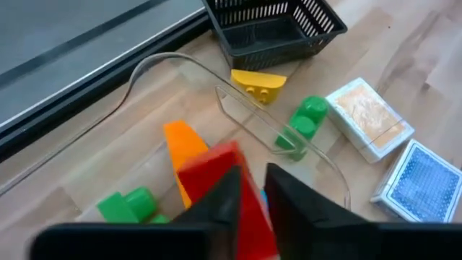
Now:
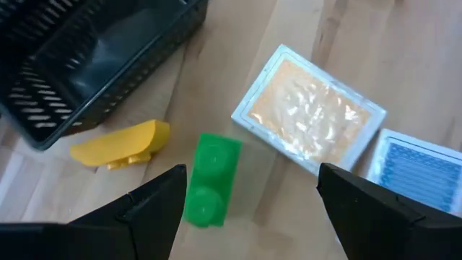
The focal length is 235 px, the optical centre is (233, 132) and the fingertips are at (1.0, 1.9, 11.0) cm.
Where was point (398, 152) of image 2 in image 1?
[420, 153]
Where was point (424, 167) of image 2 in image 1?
[435, 167]
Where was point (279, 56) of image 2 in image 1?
[358, 82]
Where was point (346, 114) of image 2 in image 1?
[391, 122]
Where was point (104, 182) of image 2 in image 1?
[224, 107]
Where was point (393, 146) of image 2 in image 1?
[417, 149]
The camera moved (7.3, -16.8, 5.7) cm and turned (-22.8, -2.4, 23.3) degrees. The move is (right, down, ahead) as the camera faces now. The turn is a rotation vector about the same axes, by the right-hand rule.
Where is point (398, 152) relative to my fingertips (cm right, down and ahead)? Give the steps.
In image 1: (420, 153)
Lens distortion: small
Without the rotation = (420, 153) rotated by (22.8, 2.4, -23.3) degrees = (431, -34)
Shift in y = -34 - 152 = -186 px
Pixels from centre = -34 - 132 = -166 px
Depth = (focal length × move down - pixels from centre × move ahead) / shift = (235 × (-16.8) - (-166) × 5.7) / (-186) = (-3948 - (-946.2)) / (-186) = -3001.8 / (-186) = 16.1 cm
Right of the camera ≈ 11.5 cm
Down from the camera ≈ 1.4 cm
Offset = (right, down, depth) - fingertips = (11.5, 1.4, 16.1) - (1.0, 1.9, 11.0) = (10.5, -0.5, 5.1) cm
Between the fingers? no
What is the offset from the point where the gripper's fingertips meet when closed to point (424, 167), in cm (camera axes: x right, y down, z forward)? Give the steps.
In image 1: (435, 167)
Lens distortion: small
Without the rotation = (435, 167) rotated by (22.8, 2.4, -23.3) degrees = (450, -25)
Shift in y = -25 - 167 = -192 px
Pixels from centre = -25 - 132 = -157 px
Depth = (focal length × move down - pixels from centre × move ahead) / shift = (235 × (-16.8) - (-157) × 5.7) / (-192) = (-3948 - (-894.9)) / (-192) = -3053.1 / (-192) = 15.9 cm
Right of the camera ≈ 13.1 cm
Down from the camera ≈ 2.4 cm
Offset = (right, down, depth) - fingertips = (13.1, 2.4, 15.9) - (1.0, 1.9, 11.0) = (12.1, 0.5, 4.9) cm
Between the fingers? no
